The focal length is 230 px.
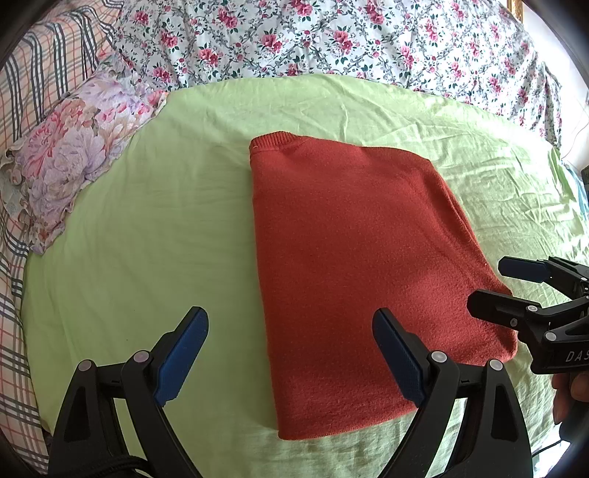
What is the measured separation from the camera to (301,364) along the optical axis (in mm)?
151

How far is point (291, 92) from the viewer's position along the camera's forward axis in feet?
1.231

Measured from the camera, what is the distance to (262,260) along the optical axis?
199mm

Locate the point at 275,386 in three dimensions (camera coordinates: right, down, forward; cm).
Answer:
(-1.2, 10.6, 14.9)

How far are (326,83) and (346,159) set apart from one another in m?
0.254

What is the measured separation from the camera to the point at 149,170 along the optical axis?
315 mm

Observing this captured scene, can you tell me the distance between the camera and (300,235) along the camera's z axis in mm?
206

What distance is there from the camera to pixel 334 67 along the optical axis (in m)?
0.377

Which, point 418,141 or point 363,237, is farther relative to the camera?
point 418,141

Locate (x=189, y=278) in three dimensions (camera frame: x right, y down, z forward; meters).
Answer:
(-0.109, 0.033, 0.224)

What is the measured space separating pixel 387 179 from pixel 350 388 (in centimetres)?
23.1

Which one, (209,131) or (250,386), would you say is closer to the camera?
(250,386)

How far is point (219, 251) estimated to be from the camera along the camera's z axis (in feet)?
0.788

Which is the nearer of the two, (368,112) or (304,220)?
(304,220)

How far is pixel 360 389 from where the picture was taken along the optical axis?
13.9 centimetres

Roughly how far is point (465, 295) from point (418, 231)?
83 mm

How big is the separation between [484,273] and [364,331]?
150 mm
